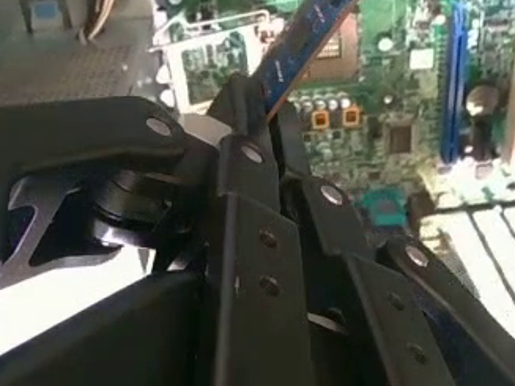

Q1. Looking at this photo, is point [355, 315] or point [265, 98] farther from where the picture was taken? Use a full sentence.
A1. Of the pair point [355, 315] and point [265, 98], the one farther out is point [265, 98].

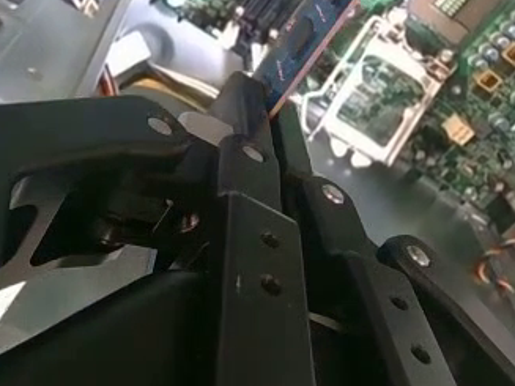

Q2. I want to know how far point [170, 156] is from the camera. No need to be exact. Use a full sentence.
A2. As far as I can tell, point [170, 156] is 107 mm from the camera.

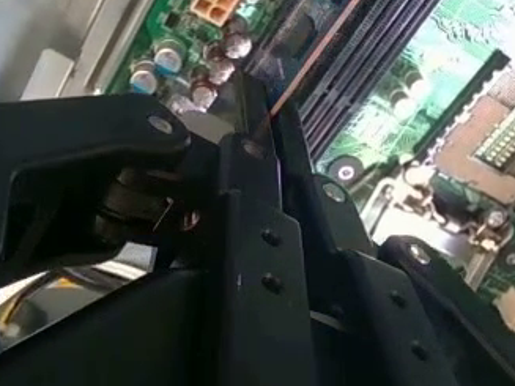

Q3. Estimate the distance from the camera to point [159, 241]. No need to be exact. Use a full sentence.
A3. From the viewpoint of this photo, point [159, 241] is 111 mm away.

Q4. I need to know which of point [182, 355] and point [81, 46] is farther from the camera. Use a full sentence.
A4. Of point [182, 355] and point [81, 46], the one farther from the camera is point [81, 46].

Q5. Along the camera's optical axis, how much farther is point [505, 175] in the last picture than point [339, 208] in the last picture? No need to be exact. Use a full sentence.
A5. Relative to the camera, point [505, 175] in the last picture is deeper than point [339, 208] in the last picture by 82 mm.

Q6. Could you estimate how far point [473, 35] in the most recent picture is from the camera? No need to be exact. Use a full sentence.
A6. The range from the camera to point [473, 35] in the most recent picture is 179 mm.

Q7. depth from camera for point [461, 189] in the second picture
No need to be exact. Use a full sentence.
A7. The estimated depth of point [461, 189] in the second picture from the camera is 369 mm.

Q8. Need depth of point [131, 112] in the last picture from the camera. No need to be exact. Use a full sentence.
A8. Point [131, 112] in the last picture lies at roughly 108 mm from the camera.

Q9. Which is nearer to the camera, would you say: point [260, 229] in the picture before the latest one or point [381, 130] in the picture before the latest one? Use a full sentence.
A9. Between point [260, 229] in the picture before the latest one and point [381, 130] in the picture before the latest one, the lens is nearest to point [260, 229] in the picture before the latest one.

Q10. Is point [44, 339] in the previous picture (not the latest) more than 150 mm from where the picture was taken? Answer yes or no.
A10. no

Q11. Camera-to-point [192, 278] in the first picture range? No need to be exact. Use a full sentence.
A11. The distance from the camera to point [192, 278] in the first picture is 89 mm.

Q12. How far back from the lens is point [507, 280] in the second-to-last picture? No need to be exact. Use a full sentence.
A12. Relative to the camera, point [507, 280] in the second-to-last picture sits at a depth of 329 mm.

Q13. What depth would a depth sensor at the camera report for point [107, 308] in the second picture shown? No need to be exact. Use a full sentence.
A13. The camera depth at point [107, 308] in the second picture shown is 77 mm.

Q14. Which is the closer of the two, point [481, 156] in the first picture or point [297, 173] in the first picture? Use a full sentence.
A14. Comparing how far point [481, 156] in the first picture and point [297, 173] in the first picture are from the camera, the nearer is point [297, 173] in the first picture.

